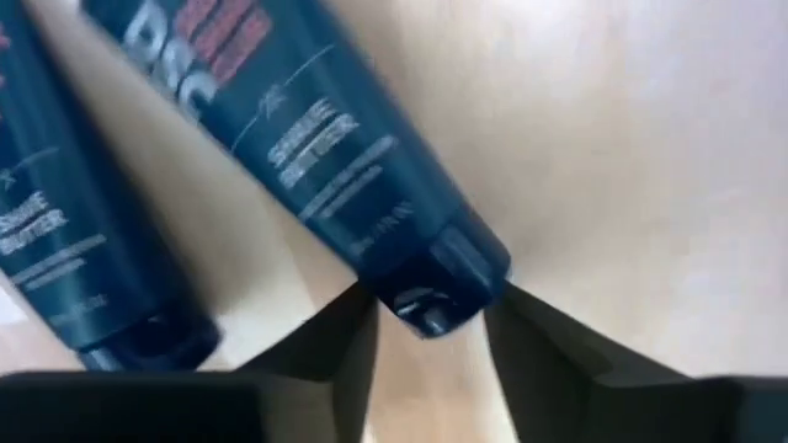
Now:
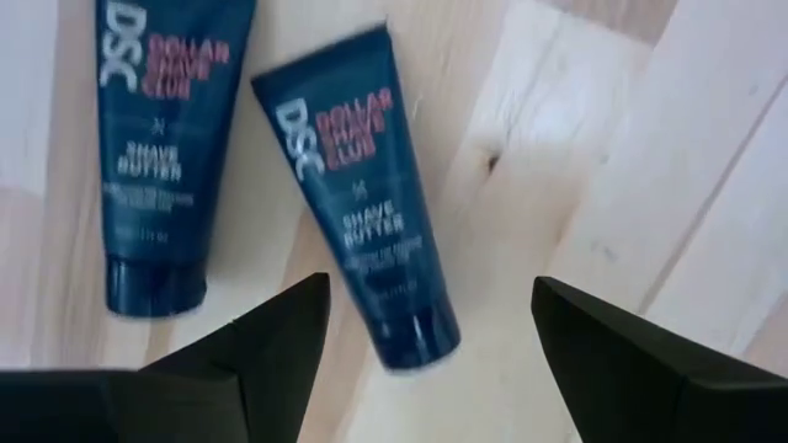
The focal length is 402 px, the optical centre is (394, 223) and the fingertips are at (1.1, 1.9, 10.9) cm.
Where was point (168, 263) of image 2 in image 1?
[142, 317]
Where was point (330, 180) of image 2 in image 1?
[230, 103]
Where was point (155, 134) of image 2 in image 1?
[8, 186]
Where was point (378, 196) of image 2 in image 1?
[303, 97]
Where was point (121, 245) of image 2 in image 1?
[78, 331]
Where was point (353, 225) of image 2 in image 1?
[287, 157]
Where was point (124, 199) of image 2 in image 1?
[33, 282]
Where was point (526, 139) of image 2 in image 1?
out of view
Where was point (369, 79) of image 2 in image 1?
out of view
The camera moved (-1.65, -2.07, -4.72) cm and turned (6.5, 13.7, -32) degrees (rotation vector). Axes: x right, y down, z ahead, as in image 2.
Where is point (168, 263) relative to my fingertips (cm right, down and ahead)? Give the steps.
Match in image 1: (142, 317)
Lens distortion: small
Corrected for the turn = (142, 317) rotated by (-6.5, -13.7, 32) degrees = (-50, 174)
Shift in x = -50 - 168 = -218 px
Pixels from centre = -50 - 394 = -444 px
Depth = (focal length * move right - pixels from centre * move ahead) / shift = (402 * (-1.65) - (-444) * (-4.72)) / (-218) = (-663.3 - 2095.68) / (-218) = -2758.98 / (-218) = 12.7 cm
Right of the camera = (x - centre x) * depth / focal length = (168 - 394) * 12.7 / 402 = -7.1 cm
Down from the camera = (y - centre y) * depth / focal length = (263 - 223) * 12.7 / 402 = 1.3 cm
From the fingertips = (right, down, depth) - fingertips = (-7.1, 1.3, 12.7) - (1.1, 1.9, 10.9) = (-8.2, -0.6, 1.8) cm
Would closing now pinch that exact spot? no
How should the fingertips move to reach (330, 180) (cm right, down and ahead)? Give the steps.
Match in image 1: (230, 103)
Lens distortion: small
Corrected for the turn = (230, 103) rotated by (-6.5, -13.7, 32) degrees = (207, 39)
Shift in y = 39 - 180 = -141 px
Pixels from centre = 39 - 223 = -184 px
Depth = (focal length * move down - pixels from centre * move ahead) / shift = (402 * (-2.07) - (-184) * (-4.72)) / (-141) = (-832.14 - 868.48) / (-141) = -1700.62 / (-141) = 12.1 cm
Right of the camera = (x - centre x) * depth / focal length = (330 - 394) * 12.1 / 402 = -1.9 cm
Down from the camera = (y - centre y) * depth / focal length = (180 - 223) * 12.1 / 402 = -1.3 cm
From the fingertips = (right, down, depth) - fingertips = (-1.9, -1.3, 12.1) - (1.1, 1.9, 10.9) = (-3.0, -3.2, 1.2) cm
Would closing now pinch that exact spot? no
